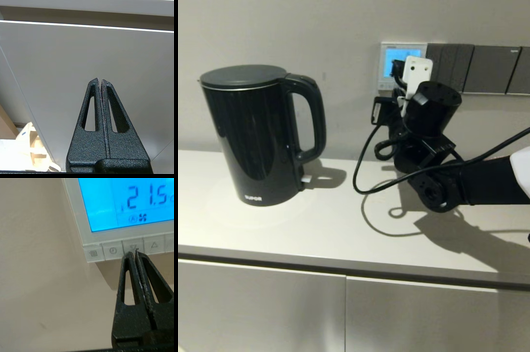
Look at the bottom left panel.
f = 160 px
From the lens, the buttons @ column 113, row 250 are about 12cm away.
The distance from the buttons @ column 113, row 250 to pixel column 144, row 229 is 3cm.
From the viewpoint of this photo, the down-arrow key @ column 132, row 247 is 11cm away.
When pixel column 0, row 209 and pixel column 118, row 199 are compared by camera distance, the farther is pixel column 0, row 209.
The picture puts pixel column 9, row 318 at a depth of 20cm.
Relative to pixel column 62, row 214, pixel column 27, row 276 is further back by 3cm.
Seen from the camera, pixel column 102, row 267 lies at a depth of 14cm.
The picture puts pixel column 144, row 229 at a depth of 10cm.
